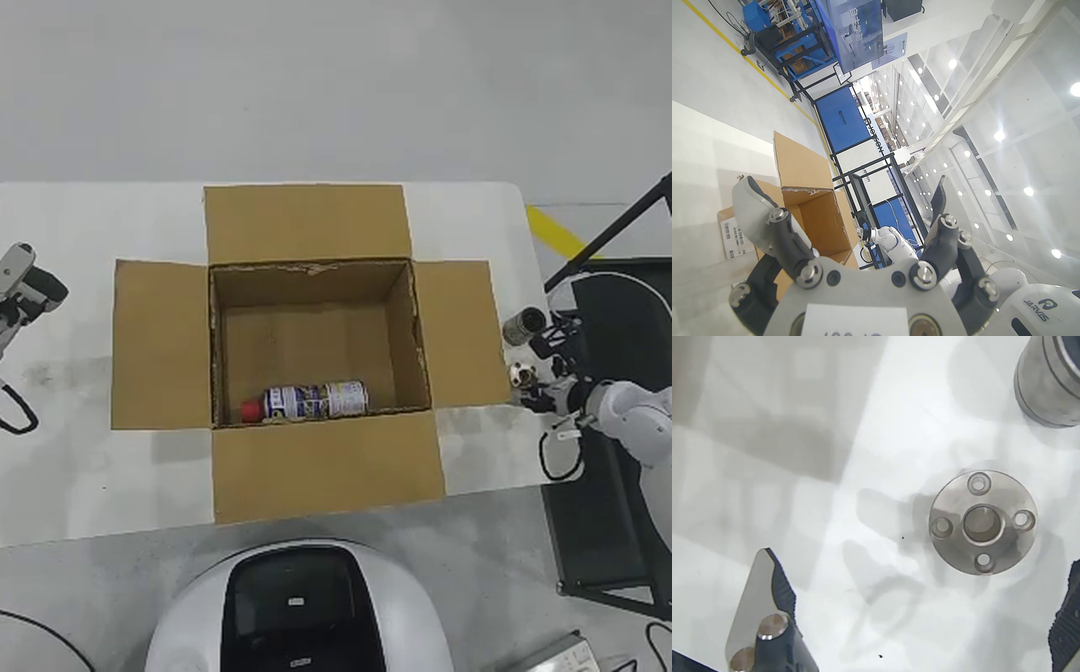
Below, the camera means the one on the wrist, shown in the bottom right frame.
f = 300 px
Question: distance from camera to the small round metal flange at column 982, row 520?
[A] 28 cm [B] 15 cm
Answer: B

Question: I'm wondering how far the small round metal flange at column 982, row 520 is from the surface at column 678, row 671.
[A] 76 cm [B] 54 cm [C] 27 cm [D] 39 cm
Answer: A

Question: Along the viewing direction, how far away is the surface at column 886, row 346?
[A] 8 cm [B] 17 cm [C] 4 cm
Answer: B

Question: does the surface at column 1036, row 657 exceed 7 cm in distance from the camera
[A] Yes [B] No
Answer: A

